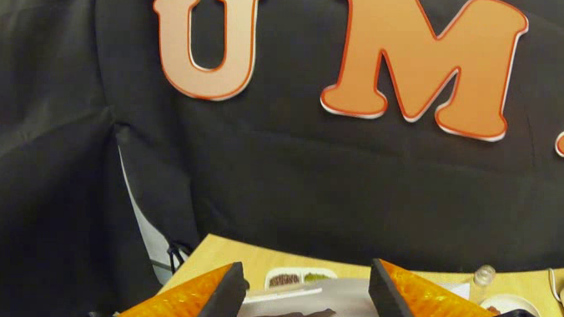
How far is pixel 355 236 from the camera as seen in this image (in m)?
0.558

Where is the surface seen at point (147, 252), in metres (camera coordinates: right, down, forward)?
(-0.573, 0.440, 0.955)

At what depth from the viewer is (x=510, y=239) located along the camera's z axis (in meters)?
0.438

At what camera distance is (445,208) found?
45.8 cm

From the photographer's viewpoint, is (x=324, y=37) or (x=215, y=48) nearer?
(x=324, y=37)

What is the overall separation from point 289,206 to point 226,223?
0.260 meters

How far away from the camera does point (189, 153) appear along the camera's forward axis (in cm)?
70.6

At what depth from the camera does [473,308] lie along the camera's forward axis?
0.242ft

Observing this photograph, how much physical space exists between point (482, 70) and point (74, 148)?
0.960 metres

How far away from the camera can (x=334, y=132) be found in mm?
486

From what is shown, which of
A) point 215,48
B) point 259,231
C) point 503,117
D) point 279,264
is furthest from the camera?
point 259,231

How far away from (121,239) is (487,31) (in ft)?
4.000

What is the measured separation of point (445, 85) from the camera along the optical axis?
379 millimetres

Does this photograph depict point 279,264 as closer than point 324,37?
No

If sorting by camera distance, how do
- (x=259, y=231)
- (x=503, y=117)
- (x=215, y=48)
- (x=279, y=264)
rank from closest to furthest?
1. (x=503, y=117)
2. (x=215, y=48)
3. (x=279, y=264)
4. (x=259, y=231)

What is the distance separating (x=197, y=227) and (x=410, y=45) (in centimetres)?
90.8

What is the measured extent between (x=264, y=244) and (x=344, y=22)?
0.635m

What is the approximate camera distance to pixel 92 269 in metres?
0.657

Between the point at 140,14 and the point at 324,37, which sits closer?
the point at 324,37

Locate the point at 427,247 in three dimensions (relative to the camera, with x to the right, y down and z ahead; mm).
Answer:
(325, 229, 506)

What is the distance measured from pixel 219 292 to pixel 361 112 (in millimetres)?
414

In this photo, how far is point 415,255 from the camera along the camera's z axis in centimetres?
52.4

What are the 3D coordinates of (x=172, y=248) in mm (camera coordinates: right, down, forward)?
(-466, 421, 995)
